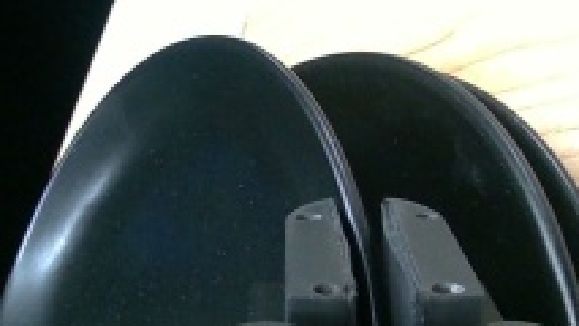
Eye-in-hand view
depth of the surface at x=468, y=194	10.6 centimetres
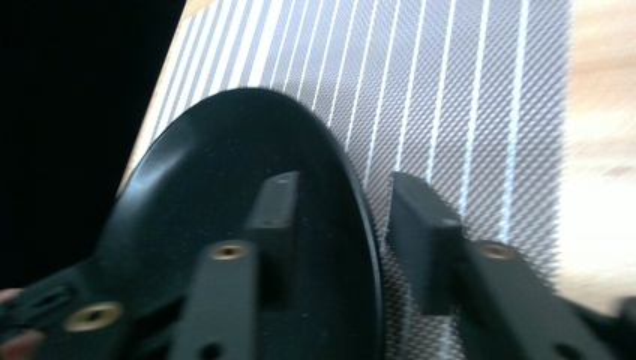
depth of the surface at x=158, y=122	27.9 centimetres
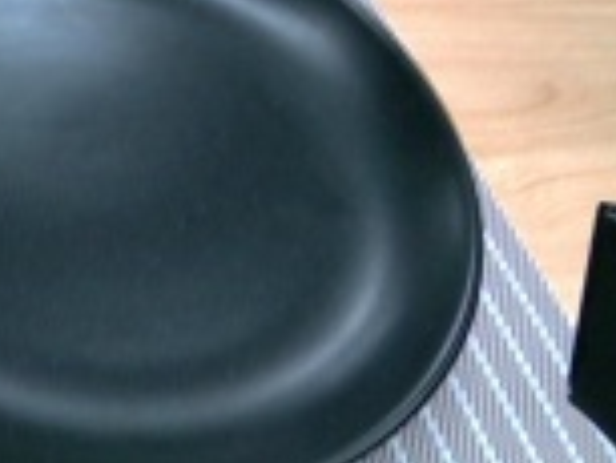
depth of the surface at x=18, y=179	22.2 centimetres
